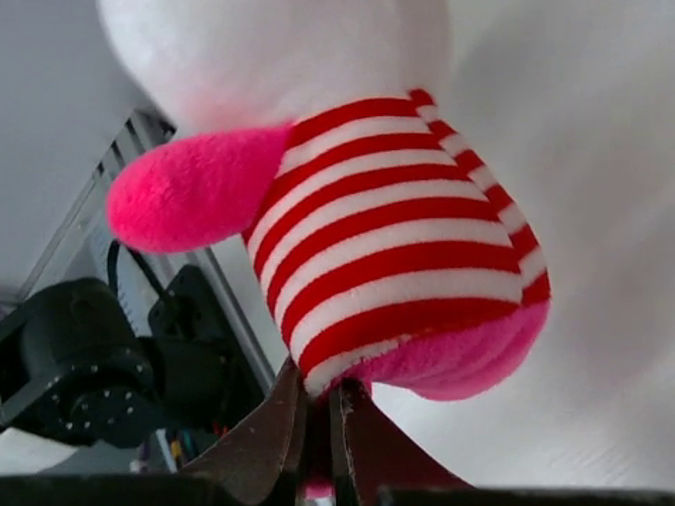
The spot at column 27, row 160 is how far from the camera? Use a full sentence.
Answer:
The spot at column 27, row 160 sits 21.9in from the camera.
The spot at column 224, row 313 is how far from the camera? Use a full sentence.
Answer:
The spot at column 224, row 313 sits 16.6in from the camera.
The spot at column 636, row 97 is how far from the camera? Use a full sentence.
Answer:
The spot at column 636, row 97 sits 10.4in from the camera.
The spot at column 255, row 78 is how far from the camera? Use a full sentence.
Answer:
The spot at column 255, row 78 sits 5.8in from the camera.
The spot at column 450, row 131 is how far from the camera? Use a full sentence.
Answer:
The spot at column 450, row 131 sits 6.1in from the camera.
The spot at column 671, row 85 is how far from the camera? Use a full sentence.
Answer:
The spot at column 671, row 85 sits 10.1in from the camera.
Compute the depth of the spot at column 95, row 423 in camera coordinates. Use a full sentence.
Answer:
The distance between the lens and the spot at column 95, row 423 is 11.9in.
